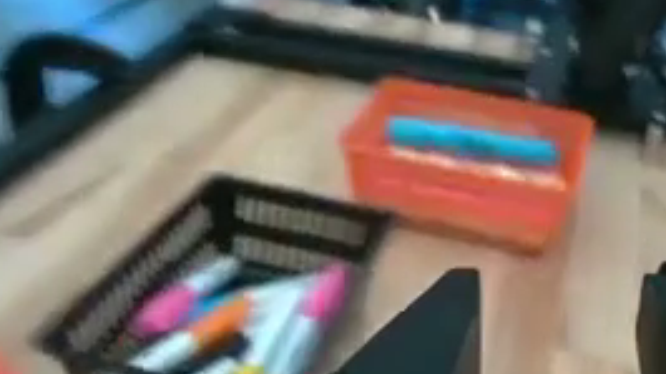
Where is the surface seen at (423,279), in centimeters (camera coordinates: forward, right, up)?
(48.4, 5.5, -5.5)

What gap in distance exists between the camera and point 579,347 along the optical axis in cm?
43.0

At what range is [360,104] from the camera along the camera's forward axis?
69.1 centimetres

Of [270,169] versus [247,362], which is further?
[270,169]

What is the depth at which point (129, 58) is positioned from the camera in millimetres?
691

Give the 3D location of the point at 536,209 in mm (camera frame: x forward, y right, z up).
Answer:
(487, 125, -14)

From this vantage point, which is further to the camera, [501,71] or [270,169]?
[501,71]

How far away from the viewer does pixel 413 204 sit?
52.0 cm

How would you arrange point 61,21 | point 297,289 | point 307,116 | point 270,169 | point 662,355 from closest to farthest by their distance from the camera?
point 662,355, point 297,289, point 270,169, point 307,116, point 61,21

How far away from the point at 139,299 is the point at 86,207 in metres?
0.147

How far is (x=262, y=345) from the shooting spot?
408 millimetres

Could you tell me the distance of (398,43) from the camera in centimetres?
76.8

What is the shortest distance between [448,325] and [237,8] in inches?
30.26

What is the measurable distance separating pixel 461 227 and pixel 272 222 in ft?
0.396

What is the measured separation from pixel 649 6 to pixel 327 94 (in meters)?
0.412

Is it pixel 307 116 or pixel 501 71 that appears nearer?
pixel 307 116

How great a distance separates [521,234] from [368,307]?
0.110 meters

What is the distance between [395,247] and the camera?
512 millimetres

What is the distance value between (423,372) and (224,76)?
66.8 cm

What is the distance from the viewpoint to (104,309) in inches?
15.62

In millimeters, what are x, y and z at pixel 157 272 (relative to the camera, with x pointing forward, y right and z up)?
(431, -85, -42)

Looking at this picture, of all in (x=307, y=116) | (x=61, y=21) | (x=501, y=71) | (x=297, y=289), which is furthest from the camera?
(x=61, y=21)

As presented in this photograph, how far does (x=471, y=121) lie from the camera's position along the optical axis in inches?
23.16
